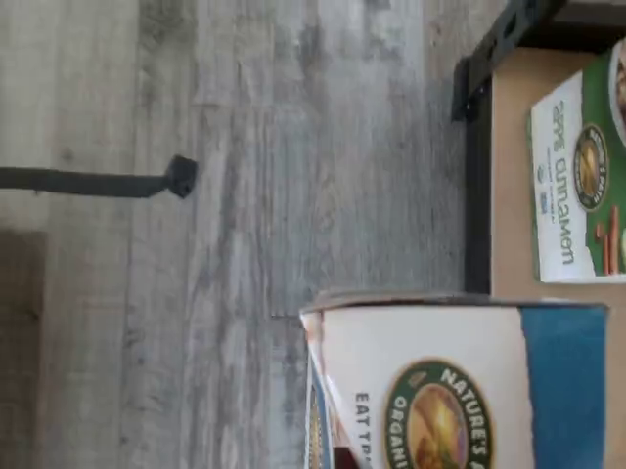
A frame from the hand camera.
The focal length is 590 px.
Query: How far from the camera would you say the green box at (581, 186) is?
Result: It's 34.8 cm away.
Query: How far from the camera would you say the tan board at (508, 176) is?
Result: It's 42.4 cm away.
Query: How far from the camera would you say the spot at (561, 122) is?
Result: It's 37.3 cm away.
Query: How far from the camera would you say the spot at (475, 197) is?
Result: It's 46.8 cm away.
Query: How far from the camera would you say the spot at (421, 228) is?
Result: It's 49.9 cm away.
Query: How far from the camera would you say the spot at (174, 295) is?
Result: It's 48.3 cm away.
